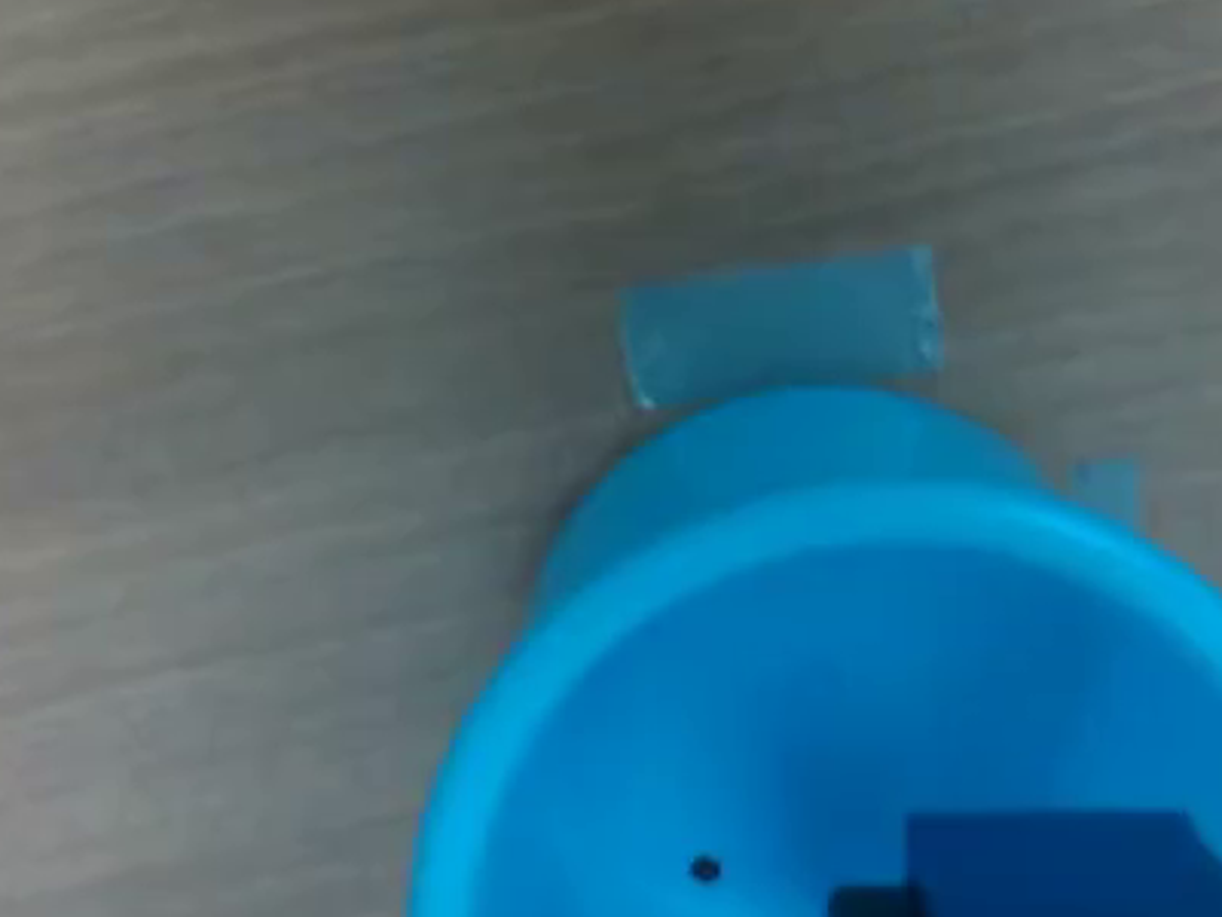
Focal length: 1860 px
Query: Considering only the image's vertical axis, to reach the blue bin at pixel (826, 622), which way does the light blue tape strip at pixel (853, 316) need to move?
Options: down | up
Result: down
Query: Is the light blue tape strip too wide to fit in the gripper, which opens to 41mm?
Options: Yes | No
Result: No
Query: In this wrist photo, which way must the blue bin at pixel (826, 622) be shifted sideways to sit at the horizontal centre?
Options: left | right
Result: left
